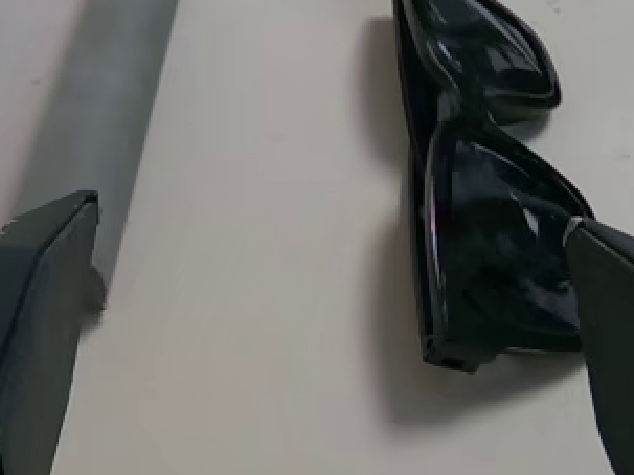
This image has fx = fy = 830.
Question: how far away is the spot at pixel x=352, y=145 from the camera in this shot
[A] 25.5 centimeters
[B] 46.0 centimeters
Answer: [A] 25.5 centimeters

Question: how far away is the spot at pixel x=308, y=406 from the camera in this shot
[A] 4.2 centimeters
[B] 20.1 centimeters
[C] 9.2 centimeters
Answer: [B] 20.1 centimeters

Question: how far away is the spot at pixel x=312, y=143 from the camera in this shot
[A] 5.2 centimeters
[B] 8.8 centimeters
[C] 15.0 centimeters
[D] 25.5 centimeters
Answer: [D] 25.5 centimeters

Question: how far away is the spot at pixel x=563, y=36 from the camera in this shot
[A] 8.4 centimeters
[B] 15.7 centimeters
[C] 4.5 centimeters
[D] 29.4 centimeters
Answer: [D] 29.4 centimeters

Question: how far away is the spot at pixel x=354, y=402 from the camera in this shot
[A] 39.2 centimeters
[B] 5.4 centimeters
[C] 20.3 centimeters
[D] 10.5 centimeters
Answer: [C] 20.3 centimeters

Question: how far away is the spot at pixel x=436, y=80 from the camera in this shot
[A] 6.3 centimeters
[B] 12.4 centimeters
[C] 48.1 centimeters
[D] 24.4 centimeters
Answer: [D] 24.4 centimeters

